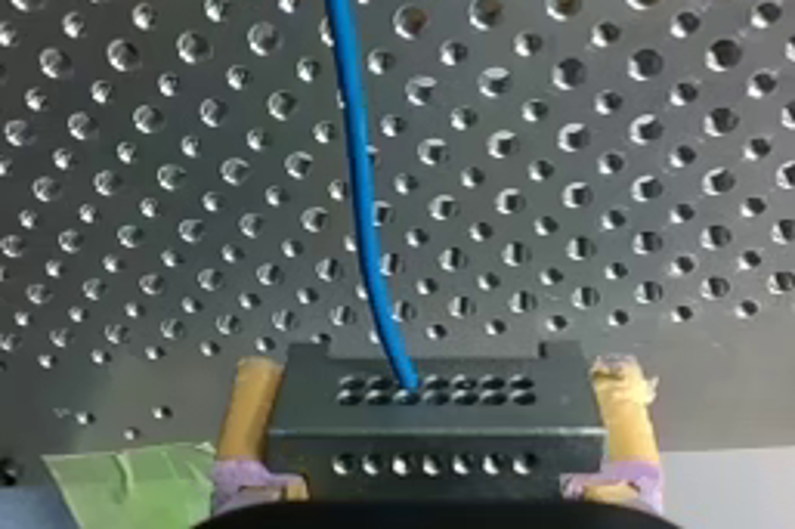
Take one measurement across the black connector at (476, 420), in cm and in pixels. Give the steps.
Physical size ~ 3.9 cm
Edges: (270, 420), (598, 420)
Size in the image = 598 - 270 = 328 px
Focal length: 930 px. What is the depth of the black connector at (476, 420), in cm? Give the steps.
Distance from the camera = focal length * physical size / size in the image = 930 * 3.9 / 328 = 11.1 cm
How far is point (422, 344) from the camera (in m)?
0.318
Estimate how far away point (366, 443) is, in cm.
10.9
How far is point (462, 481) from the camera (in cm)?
11.1
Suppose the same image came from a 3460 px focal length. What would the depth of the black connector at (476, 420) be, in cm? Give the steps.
Distance from the camera = focal length * physical size / size in the image = 3460 * 3.9 / 328 = 41.1 cm
